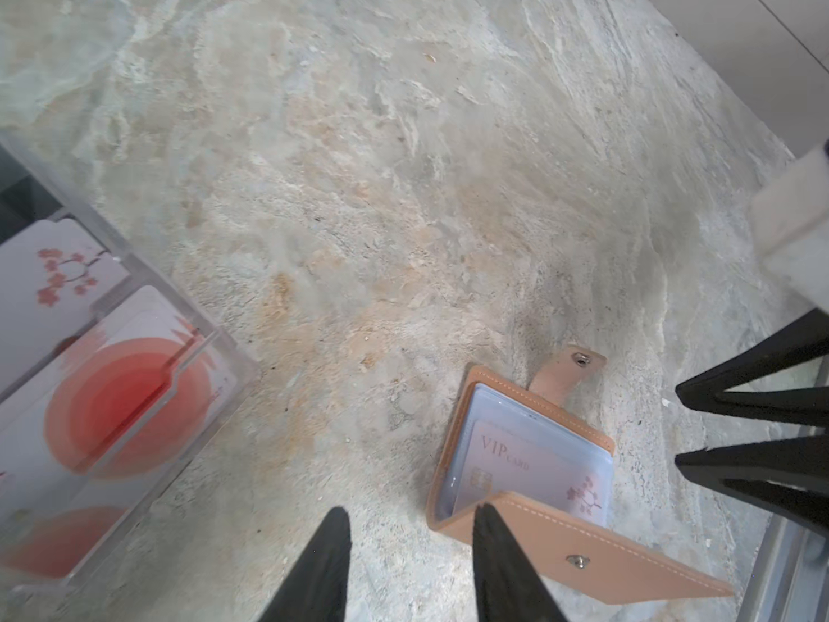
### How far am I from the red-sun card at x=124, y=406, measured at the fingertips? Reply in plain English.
12.1 cm from the fingertips.

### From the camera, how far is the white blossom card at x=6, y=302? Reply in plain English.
12.1 cm from the camera.

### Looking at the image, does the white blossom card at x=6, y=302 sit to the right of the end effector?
no

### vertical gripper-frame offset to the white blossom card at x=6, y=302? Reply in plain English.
Looks like 3.4 cm up.

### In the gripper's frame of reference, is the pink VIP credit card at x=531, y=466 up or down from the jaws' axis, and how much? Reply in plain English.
The TCP, moving up or down in the gripper frame to center on the pink VIP credit card at x=531, y=466, needs to go 7.8 cm down.

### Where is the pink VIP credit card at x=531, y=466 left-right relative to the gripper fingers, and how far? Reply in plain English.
Roughly 6.5 cm right for the pink VIP credit card at x=531, y=466.

